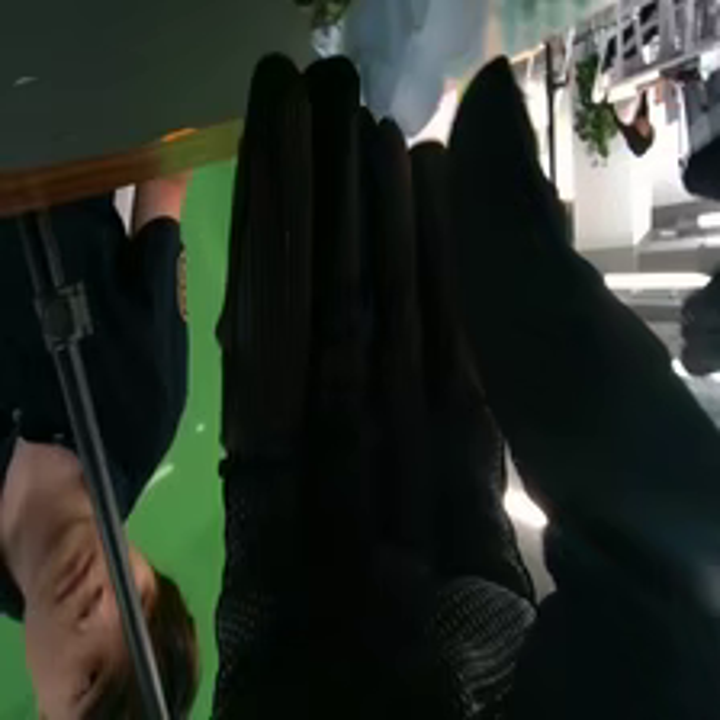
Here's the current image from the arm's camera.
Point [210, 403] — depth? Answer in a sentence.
By my estimate, point [210, 403] is 1.30 m from the camera.
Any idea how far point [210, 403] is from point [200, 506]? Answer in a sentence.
Between point [210, 403] and point [200, 506], the distance is 0.22 m.
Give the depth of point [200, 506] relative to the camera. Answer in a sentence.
The range from the camera to point [200, 506] is 1.32 m.
